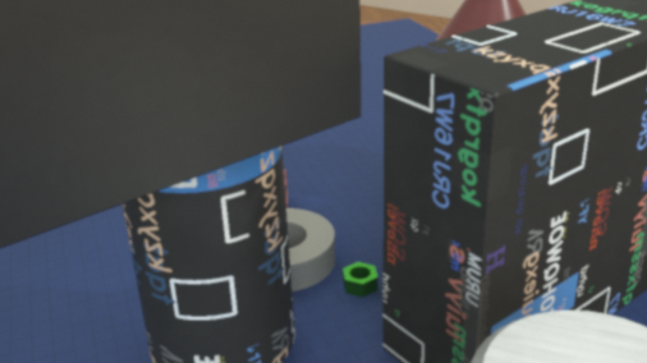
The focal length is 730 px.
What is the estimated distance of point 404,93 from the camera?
306 millimetres

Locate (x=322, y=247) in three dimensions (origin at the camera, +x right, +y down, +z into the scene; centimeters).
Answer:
(0.0, 4.0, 44.1)

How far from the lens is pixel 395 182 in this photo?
331 millimetres

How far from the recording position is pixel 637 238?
15.24 inches

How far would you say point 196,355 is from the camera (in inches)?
13.73

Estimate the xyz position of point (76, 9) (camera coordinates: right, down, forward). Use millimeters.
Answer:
(-70, -49, 208)

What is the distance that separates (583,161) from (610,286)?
0.100 metres

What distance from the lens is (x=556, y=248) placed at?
1.102 feet

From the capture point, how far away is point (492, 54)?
0.306m

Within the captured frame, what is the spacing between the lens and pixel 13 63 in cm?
20.2

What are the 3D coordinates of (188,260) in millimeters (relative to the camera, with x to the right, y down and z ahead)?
(-59, 34, 322)

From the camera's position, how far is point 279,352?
0.369 m

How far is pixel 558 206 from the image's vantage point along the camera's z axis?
1.058 ft
